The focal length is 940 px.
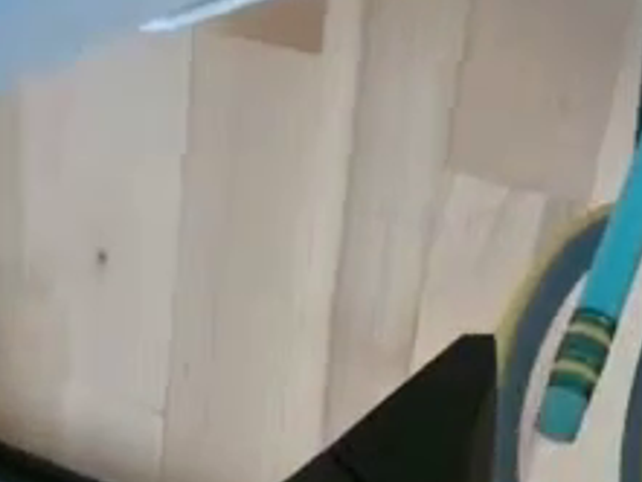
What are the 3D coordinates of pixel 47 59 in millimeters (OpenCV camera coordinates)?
(-60, -41, 227)

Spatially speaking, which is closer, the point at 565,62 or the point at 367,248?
the point at 565,62

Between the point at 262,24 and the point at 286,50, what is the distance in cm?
1.1

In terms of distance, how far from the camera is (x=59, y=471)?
1.286 ft

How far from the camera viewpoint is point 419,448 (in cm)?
7.5

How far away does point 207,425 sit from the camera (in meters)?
0.347

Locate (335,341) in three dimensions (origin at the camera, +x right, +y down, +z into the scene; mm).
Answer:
(6, 33, 314)

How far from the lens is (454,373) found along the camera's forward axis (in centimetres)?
9.3

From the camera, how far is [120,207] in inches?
13.43

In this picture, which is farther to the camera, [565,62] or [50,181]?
[50,181]

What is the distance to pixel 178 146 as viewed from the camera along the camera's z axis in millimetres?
322

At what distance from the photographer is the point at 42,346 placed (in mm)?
379

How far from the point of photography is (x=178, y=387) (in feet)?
1.146

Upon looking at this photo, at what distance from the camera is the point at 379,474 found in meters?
0.072

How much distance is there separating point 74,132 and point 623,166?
191mm

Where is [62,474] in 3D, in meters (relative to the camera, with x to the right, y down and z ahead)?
(-0.097, 0.090, 0.391)

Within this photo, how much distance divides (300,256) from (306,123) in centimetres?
4.4

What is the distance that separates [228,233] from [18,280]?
98 millimetres

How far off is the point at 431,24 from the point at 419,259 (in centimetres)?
7.2

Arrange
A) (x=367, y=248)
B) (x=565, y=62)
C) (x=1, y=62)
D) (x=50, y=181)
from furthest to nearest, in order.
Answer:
(x=50, y=181)
(x=367, y=248)
(x=565, y=62)
(x=1, y=62)

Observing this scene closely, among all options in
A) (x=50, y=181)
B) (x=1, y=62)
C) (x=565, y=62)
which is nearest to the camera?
(x=1, y=62)

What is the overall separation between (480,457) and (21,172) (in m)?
0.305

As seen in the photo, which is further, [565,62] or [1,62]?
[565,62]
